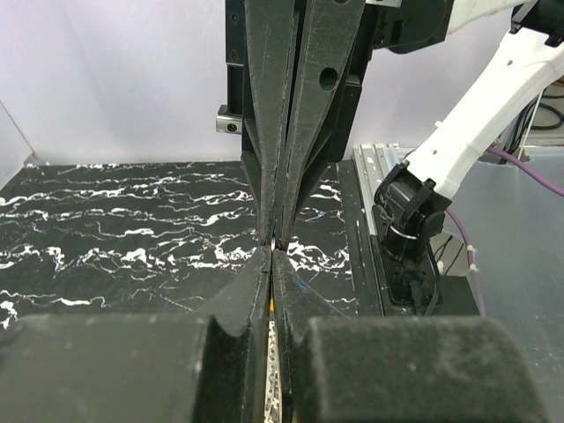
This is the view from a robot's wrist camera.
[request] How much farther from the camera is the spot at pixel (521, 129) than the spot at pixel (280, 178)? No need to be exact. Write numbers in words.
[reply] fifty-one centimetres
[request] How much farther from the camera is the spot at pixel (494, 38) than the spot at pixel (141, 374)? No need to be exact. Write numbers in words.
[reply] fifty-six centimetres
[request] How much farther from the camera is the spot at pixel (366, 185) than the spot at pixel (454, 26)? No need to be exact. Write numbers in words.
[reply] forty centimetres
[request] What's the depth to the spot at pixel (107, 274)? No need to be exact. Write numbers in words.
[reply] fifty-four centimetres
